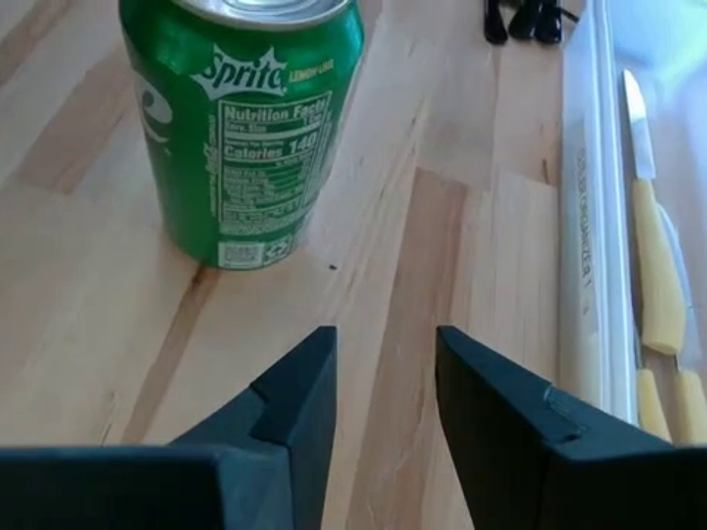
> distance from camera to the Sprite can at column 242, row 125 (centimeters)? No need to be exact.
About 12 centimeters
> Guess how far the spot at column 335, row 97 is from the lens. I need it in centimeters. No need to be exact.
About 13 centimeters
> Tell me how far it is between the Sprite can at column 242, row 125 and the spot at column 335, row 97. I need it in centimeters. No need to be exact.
About 3 centimeters
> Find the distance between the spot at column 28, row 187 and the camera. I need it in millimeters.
About 203 millimeters
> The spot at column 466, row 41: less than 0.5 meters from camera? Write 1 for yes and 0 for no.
1
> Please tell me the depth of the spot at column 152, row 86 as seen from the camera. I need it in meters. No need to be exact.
About 0.12 meters
